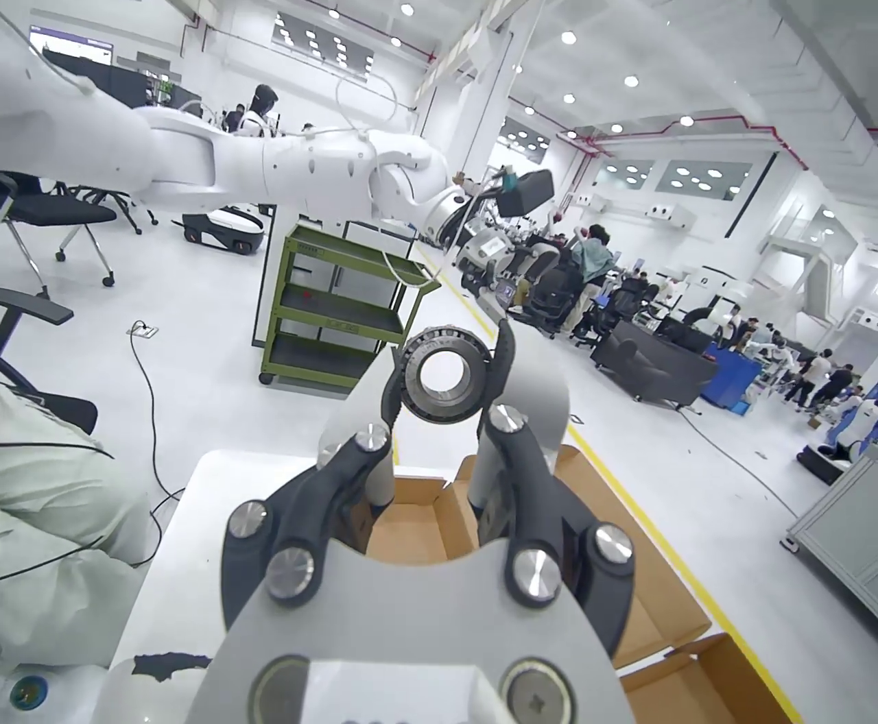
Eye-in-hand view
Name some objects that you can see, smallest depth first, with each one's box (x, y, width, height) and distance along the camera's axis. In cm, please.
brown cardboard box: [367, 477, 111, 88], 58.0 cm
green utility cart: [259, 225, 181, 164], 192.1 cm
white mobile robot: [174, 206, 91, 49], 296.8 cm
black office chair: [573, 283, 74, 65], 375.7 cm
black office chair: [508, 265, 75, 74], 378.6 cm

